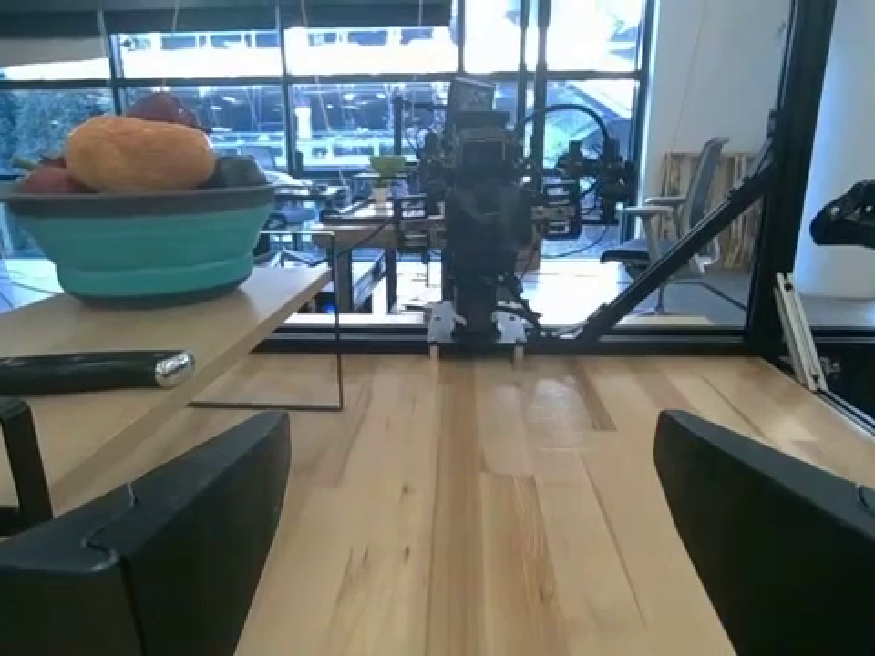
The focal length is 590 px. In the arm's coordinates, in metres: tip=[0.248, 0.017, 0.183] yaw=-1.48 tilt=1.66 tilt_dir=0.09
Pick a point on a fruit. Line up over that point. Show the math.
Fruit: at (137, 150)
Going straight down, the gripper lands: below the image
Offset right in the image ≈ -0.193 m
Offset up in the image ≈ 0.281 m
Image right, in the arm's axes = (cos(yaw), sin(yaw)) = (cos(-1.48), sin(-1.48)) = (0.091, -0.996)
Image up, in the arm's axes = (-sin(yaw), cos(yaw)) = (0.996, 0.091)
Move = offset right * image right + offset up * image up = -0.193 * (0.091, -0.996) + 0.281 * (0.996, 0.091) = (0.262, 0.218) m
Target = tip + move = (0.248, 0.017) + (0.262, 0.218) = (0.510, 0.235) m
Length of the move = sqrt(0.262^2 + 0.218^2) = 0.341 m
Lined up before the move (within 0.02 m)? 0.341 >= 0.02, so no
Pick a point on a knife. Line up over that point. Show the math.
Knife: at (46, 372)
Going straight down, the gripper lands: below the image
Offset right in the image ≈ -0.183 m
Offset up in the image ≈ 0.147 m
Image right, in the arm's axes = (cos(yaw), sin(yaw)) = (cos(-1.48), sin(-1.48)) = (0.091, -0.996)
Image up, in the arm's axes = (-sin(yaw), cos(yaw)) = (0.996, 0.091)
Move = offset right * image right + offset up * image up = -0.183 * (0.091, -0.996) + 0.147 * (0.996, 0.091) = (0.130, 0.196) m
Target = tip + move = (0.248, 0.017) + (0.130, 0.196) = (0.378, 0.213) m
Length of the move = sqrt(0.130^2 + 0.196^2) = 0.235 m
Lined up before the move (within 0.02 m)? 0.235 >= 0.02, so no
